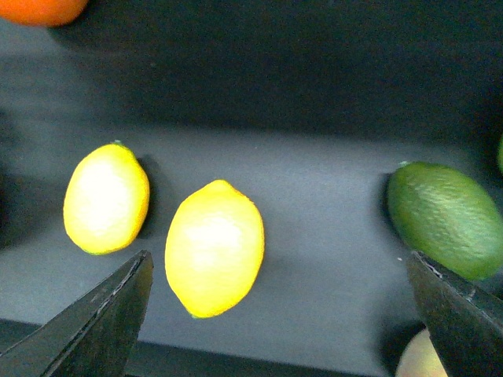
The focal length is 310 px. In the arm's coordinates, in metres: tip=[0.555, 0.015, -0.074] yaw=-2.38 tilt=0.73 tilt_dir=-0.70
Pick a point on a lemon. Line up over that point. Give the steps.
Lemon: pixel (214, 247)
Going straight down, the gripper lands at: (279, 258)
Error right in the image ≈ -0.040 m
Error up in the image ≈ 0.006 m
Image right, in the arm's axes = (cos(yaw), sin(yaw)) = (cos(-2.38), sin(-2.38)) = (-0.724, -0.690)
Image up, in the arm's axes = (-sin(yaw), cos(yaw)) = (0.690, -0.724)
Move = error right × image right + error up × image up = -0.040 × (-0.724, -0.690) + 0.006 × (0.690, -0.724) = (0.033, 0.023) m
Target = tip + move = (0.555, 0.015) + (0.033, 0.023) = (0.588, 0.038) m
Distance to move = √(0.033² + 0.023²) = 0.040 m
Lined up before the move (within 0.02 m)? 0.040 ≥ 0.02, so no
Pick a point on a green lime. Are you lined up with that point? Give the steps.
Green lime: pixel (444, 221)
Going straight down, the gripper lands at: (279, 258)
Error right in the image ≈ 0.099 m
Error up in the image ≈ 0.023 m
Image right, in the arm's axes = (cos(yaw), sin(yaw)) = (cos(-2.38), sin(-2.38)) = (-0.724, -0.690)
Image up, in the arm's axes = (-sin(yaw), cos(yaw)) = (0.690, -0.724)
Move = error right × image right + error up × image up = 0.099 × (-0.724, -0.690) + 0.023 × (0.690, -0.724) = (-0.056, -0.085) m
Target = tip + move = (0.555, 0.015) + (-0.056, -0.085) = (0.499, -0.070) m
Distance to move = √((-0.056)² + (-0.085)²) = 0.102 m
Lined up (within 0.02 m)? 0.102 ≥ 0.02, so no
